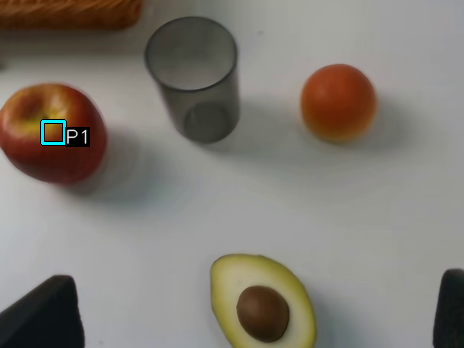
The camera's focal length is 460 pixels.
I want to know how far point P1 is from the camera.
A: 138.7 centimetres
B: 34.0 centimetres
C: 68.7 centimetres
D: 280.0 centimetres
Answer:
B
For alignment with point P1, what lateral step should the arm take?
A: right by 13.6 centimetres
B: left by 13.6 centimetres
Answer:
B
